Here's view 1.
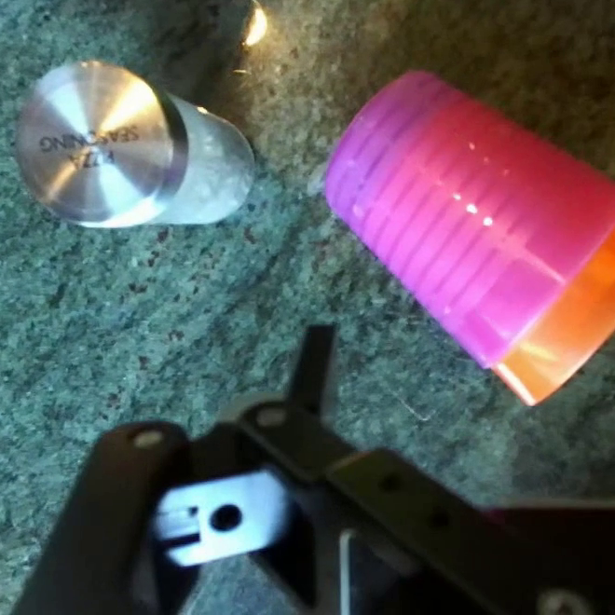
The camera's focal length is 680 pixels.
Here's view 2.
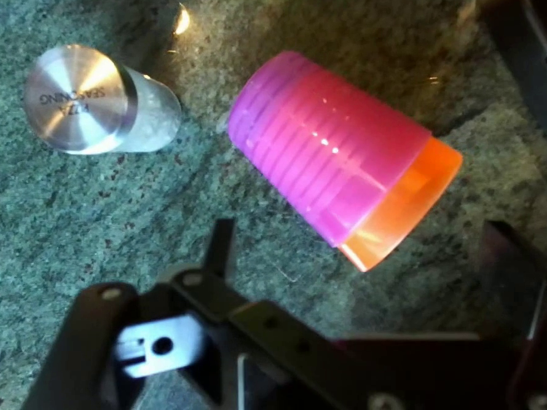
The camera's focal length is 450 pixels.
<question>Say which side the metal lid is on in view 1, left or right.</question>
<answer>left</answer>
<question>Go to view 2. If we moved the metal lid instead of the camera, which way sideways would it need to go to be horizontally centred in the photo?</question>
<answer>right</answer>
